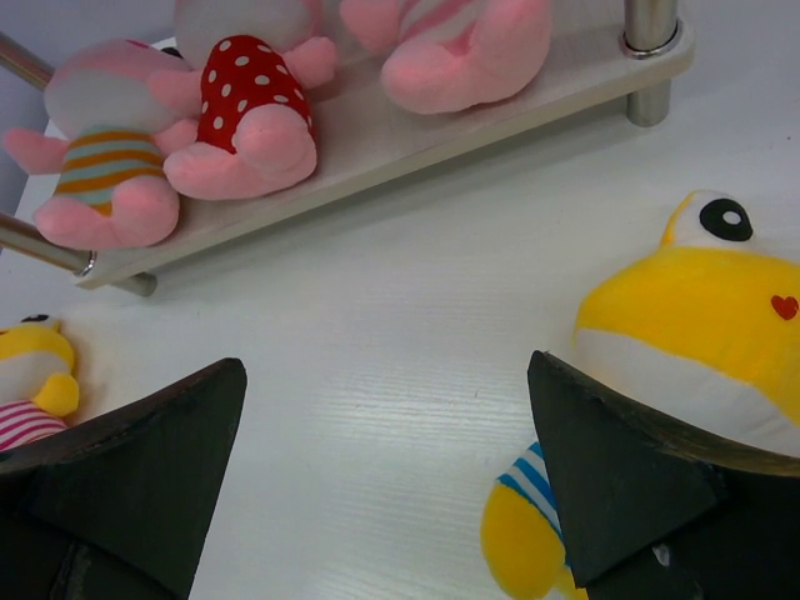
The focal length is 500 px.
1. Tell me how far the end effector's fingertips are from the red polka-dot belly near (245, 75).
22.4 centimetres
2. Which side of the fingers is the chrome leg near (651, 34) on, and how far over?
right by 13.6 centimetres
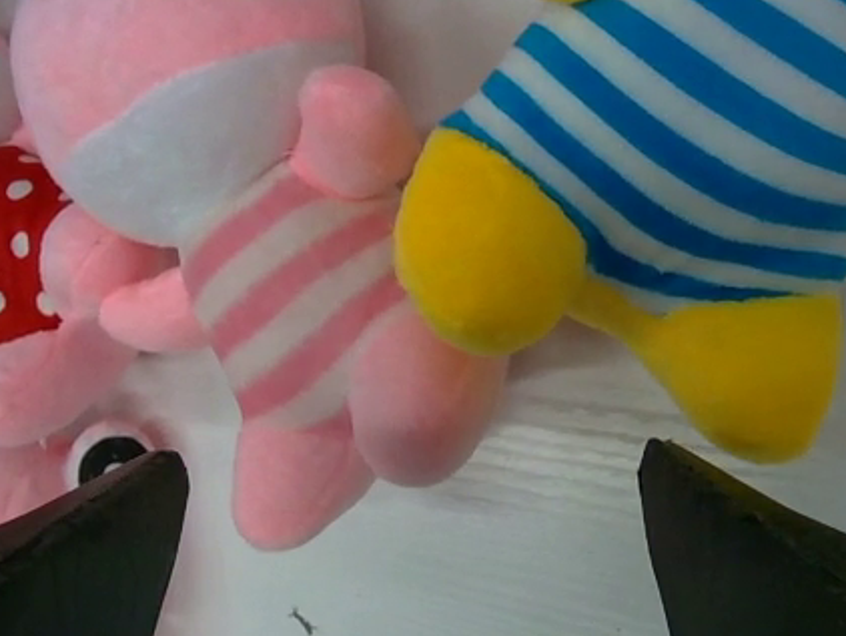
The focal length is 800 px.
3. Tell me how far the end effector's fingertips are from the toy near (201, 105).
10.1 centimetres
